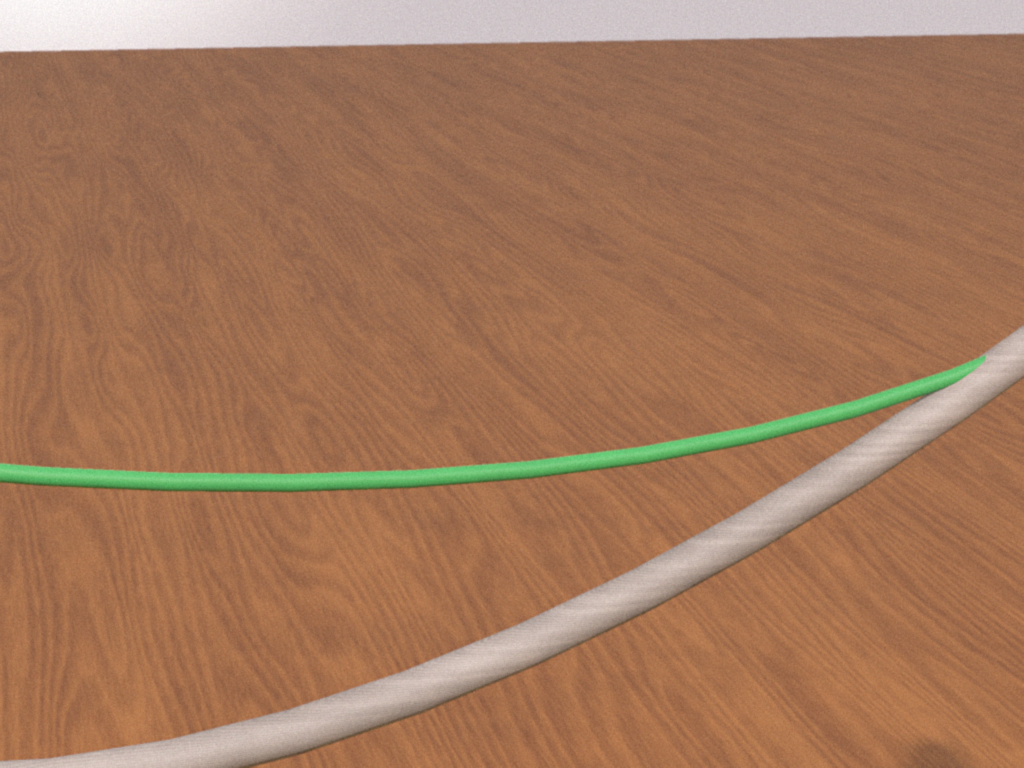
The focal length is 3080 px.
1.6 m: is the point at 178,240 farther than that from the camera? yep
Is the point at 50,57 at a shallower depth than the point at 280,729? nope
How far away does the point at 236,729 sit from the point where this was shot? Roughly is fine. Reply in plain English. From where the picture was taken, the point at 236,729 is about 0.6 m away.
